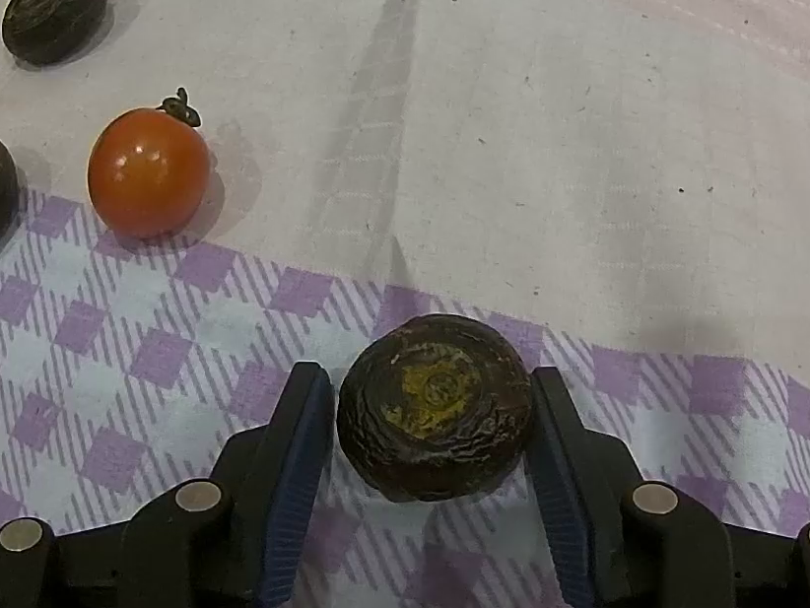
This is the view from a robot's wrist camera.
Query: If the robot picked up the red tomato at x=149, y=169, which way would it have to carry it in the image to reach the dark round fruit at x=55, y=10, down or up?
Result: up
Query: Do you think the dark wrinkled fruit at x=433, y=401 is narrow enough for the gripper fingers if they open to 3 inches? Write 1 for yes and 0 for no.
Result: 1
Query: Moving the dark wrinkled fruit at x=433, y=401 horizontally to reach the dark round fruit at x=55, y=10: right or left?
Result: left
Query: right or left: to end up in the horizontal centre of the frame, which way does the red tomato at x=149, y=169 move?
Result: right
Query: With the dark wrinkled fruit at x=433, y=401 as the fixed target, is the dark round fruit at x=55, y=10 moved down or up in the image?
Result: down
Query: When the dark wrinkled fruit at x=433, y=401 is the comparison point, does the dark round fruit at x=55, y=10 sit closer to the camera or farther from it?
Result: farther
